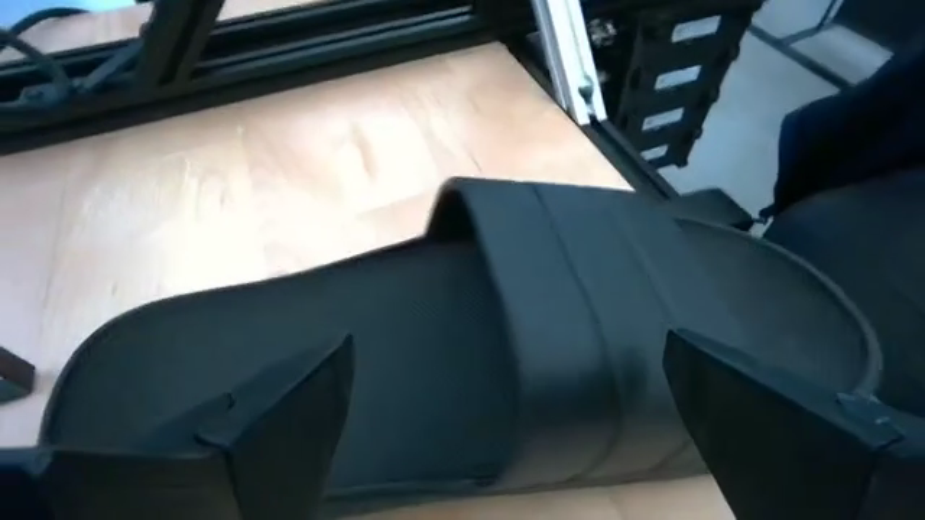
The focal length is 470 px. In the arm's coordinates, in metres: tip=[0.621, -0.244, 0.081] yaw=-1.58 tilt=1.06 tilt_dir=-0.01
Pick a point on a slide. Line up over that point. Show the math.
Slide: pixel (477, 360)
Where the gripper would land: (509, 346)
Gap right in the picture ≈ -0.007 m
Gap up in the picture ≈ 0.011 m (as if seen from straight overhead; perspective puts the point's pixel below the landing spot)
Picture right, in the arm's axes = (cos(yaw), sin(yaw)) = (cos(-1.58), sin(-1.58)) = (-0.009, -1.000)
Picture up, in the arm's axes = (-sin(yaw), cos(yaw)) = (1.000, -0.009)
Move = gap right · picture right + gap up · picture up = -0.007 · (-0.009, -1.000) + 0.011 · (1.000, -0.009) = (0.011, 0.007) m
Goal = tip + move = (0.621, -0.244) + (0.011, 0.007) = (0.632, -0.237) m
Length of the move = √(0.011² + 0.007²) = 0.013 m
Lined up already (within 0.02 m)? 0.013 < 0.02, so yes
